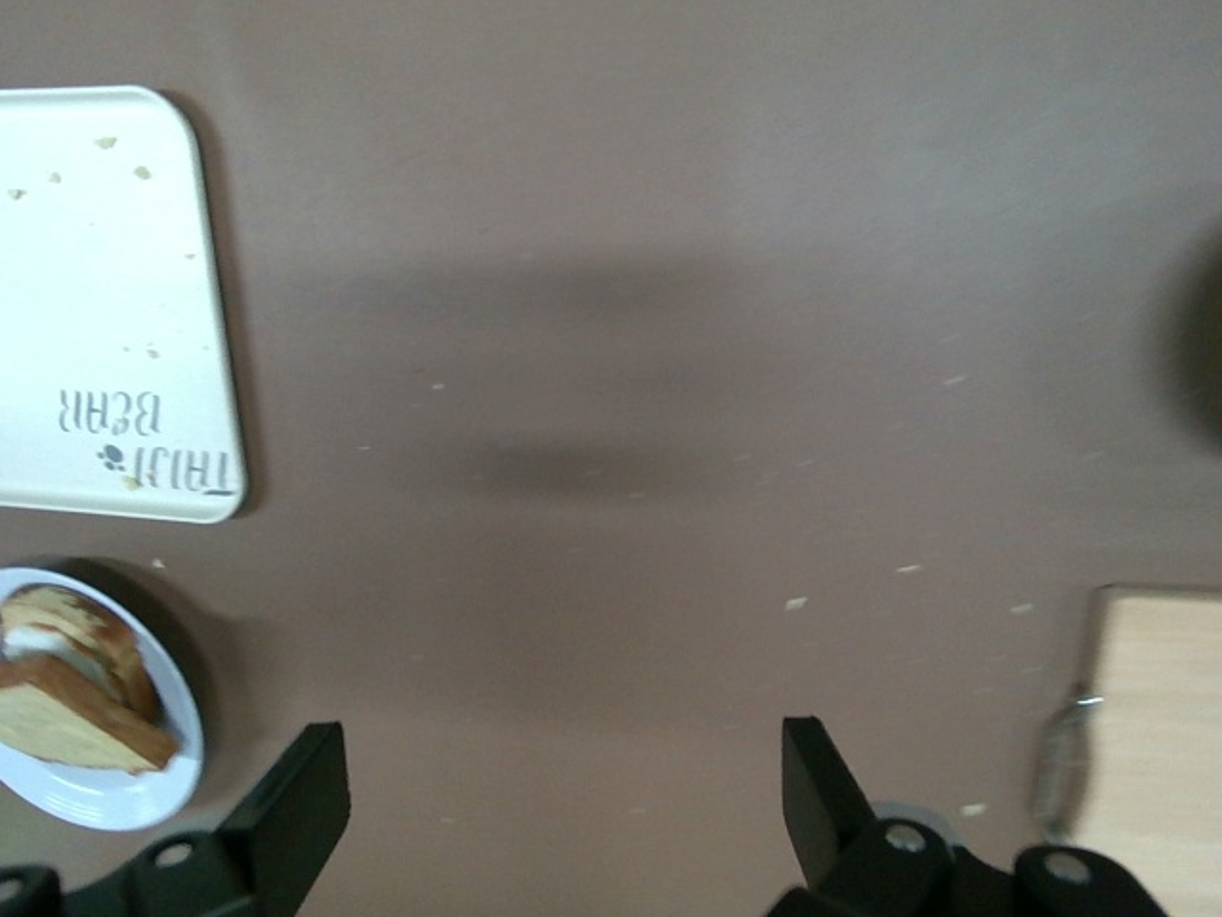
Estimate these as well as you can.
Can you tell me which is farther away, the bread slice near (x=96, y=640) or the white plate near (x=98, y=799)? Seen from the camera, of the bread slice near (x=96, y=640) and the white plate near (x=98, y=799) the further one is the white plate.
